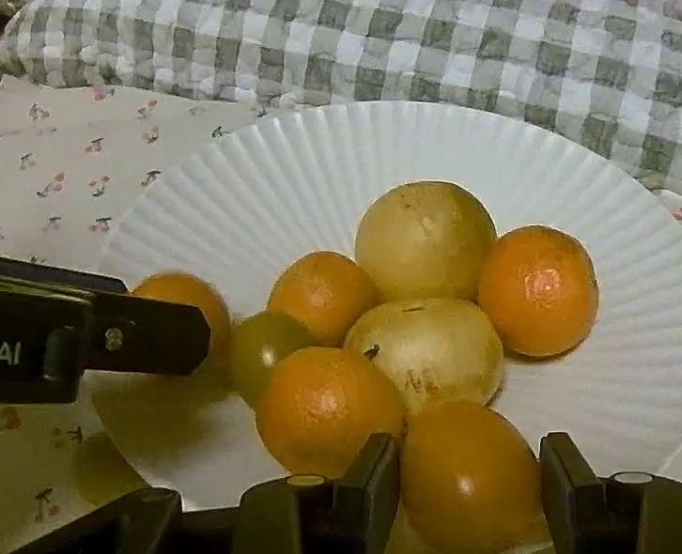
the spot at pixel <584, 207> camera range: 26.7cm
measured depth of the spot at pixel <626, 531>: 9.0cm
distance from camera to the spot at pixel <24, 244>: 32.4cm
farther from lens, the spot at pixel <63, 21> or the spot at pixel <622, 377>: the spot at pixel <63, 21>
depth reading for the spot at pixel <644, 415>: 18.9cm
